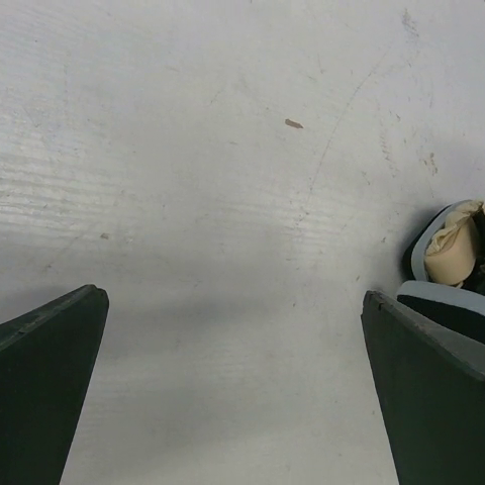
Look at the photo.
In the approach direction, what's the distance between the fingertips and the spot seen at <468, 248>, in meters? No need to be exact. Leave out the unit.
0.09
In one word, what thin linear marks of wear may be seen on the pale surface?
Scratches
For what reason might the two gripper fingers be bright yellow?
They are dark, not yellow.
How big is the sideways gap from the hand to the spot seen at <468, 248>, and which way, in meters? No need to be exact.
0.14 right
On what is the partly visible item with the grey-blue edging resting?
It is resting on a pale, worn surface.
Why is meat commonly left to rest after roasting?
Resting allows the juices to redistribute, so that the meat remains moist when it is carved.
